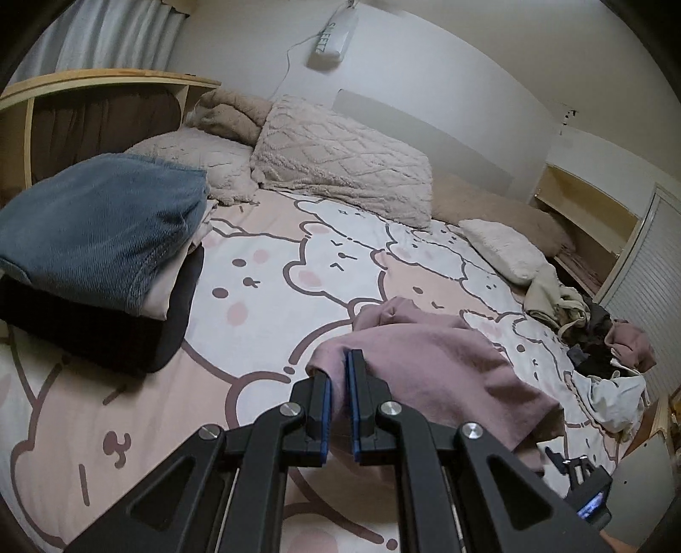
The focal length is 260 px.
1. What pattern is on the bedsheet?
It has a pattern of cartoon animals with simple faces, in white and pale pink-beige with brown outlines.
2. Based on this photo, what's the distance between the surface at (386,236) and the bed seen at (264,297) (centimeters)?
44.8 cm
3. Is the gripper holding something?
Yes, it is holding a piece of fabric.
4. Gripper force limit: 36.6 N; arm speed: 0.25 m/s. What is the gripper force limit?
36.6 N
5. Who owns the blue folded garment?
The photo can't show who owns it.
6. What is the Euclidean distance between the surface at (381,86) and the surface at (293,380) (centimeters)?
126.6 cm
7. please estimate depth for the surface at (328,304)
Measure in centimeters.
41.8 cm
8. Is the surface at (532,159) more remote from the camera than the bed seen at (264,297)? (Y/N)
Y
